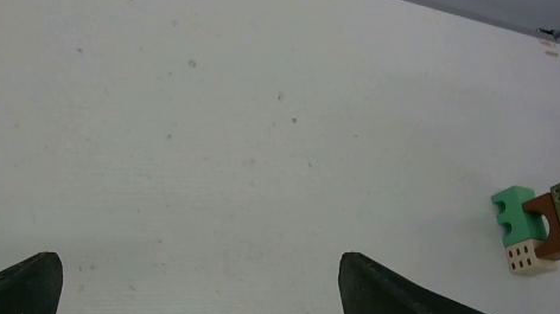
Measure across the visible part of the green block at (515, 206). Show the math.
Real size: about 5.8 cm
Edges: (510, 188), (525, 239)
Size in pixels = sqrt((525 - 510)^2 + (239 - 188)^2) = 53 px
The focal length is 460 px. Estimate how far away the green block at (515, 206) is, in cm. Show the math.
Depth = focal length * real size / size in pixels = 460 * 5.8 / 53 = 50.3 cm
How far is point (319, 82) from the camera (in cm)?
47.9
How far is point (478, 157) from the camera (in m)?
0.54
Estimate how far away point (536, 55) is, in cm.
68.4
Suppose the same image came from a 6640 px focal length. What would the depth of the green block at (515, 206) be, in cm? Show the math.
Depth = focal length * real size / size in pixels = 6640 * 5.8 / 53 = 726.6 cm
